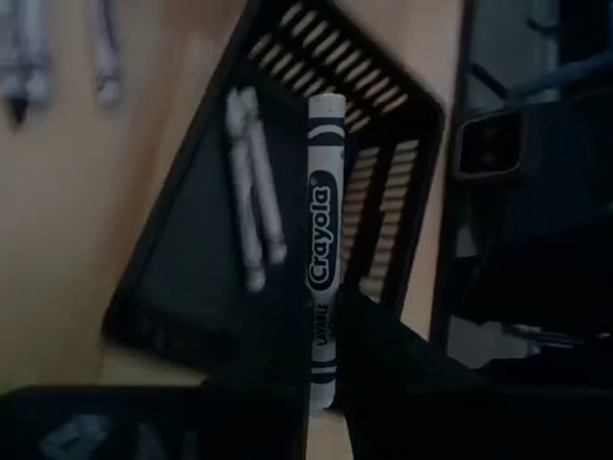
[INFO] the white crayon at (319,217) distance to camera (metres): 0.097
[INFO] the point at (262,216)/the point at (460,318) farther from lens: point at (460,318)
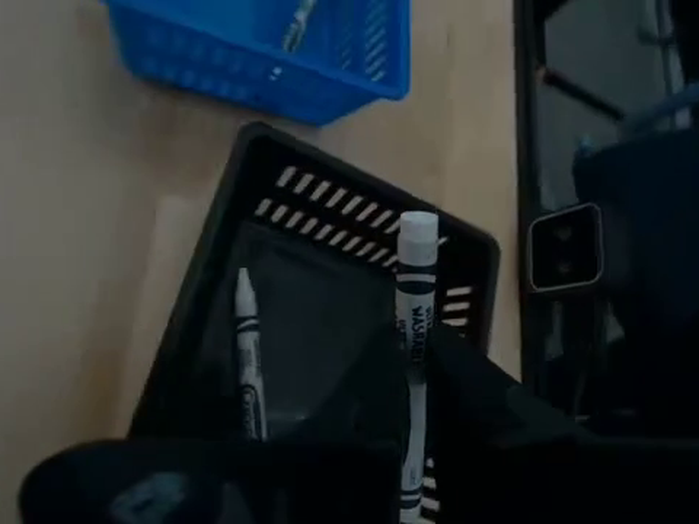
[INFO] the point at (109,283) distance to camera (metres): 0.177
[INFO] the point at (533,255)/the white crayon at (412,315) farther from lens: point at (533,255)
